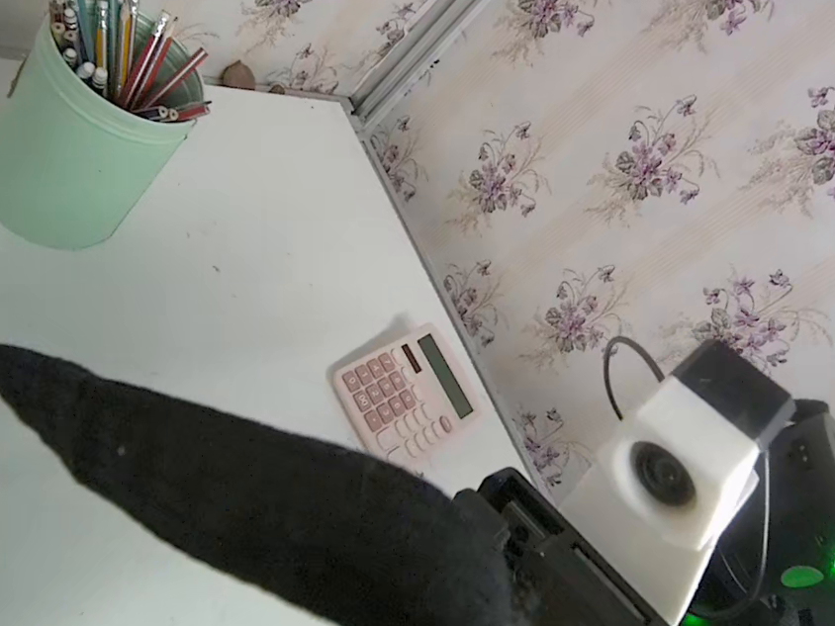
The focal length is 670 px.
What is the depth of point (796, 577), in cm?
25.0
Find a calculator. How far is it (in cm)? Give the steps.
Pixel: (406, 400)
Edges: (379, 347), (434, 450)
Span in pixels = √((434 - 379)² + (450 - 347)²) = 117 px
Real span ≈ 11.8 cm
Depth = focal length · real span / span in pixels = 670 · 11.8 / 117 = 67.6 cm
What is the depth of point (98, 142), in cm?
45.7
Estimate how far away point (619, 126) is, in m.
0.818
